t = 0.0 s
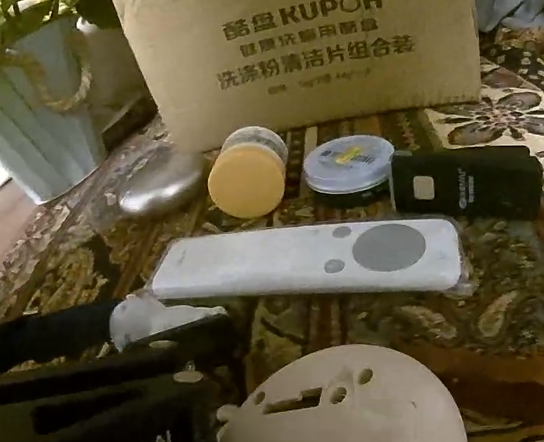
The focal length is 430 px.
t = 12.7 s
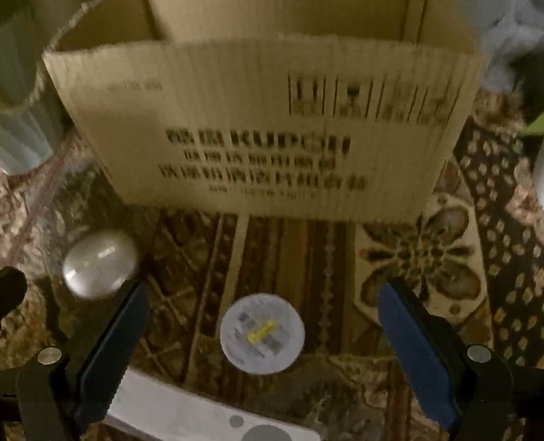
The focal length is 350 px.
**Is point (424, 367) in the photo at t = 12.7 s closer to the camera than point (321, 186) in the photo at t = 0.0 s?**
Yes.

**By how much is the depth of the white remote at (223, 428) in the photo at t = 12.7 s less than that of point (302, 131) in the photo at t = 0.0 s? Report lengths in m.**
0.134 meters.

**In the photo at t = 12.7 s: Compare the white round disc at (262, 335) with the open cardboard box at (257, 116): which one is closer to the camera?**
The open cardboard box.

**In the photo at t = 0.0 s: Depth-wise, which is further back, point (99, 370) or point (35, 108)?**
Point (35, 108).

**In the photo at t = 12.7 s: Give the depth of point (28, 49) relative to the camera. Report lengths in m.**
Approximately 0.222 meters.

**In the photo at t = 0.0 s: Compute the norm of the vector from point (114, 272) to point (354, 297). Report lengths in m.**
Approximately 0.147 meters.

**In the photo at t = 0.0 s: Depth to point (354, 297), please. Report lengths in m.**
Approximately 0.165 meters.

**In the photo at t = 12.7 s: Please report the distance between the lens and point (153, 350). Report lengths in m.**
Approximately 0.212 meters.

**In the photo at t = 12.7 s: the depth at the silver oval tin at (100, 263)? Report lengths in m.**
Approximately 0.220 meters.

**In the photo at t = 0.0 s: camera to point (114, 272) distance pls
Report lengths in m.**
Approximately 0.240 meters.

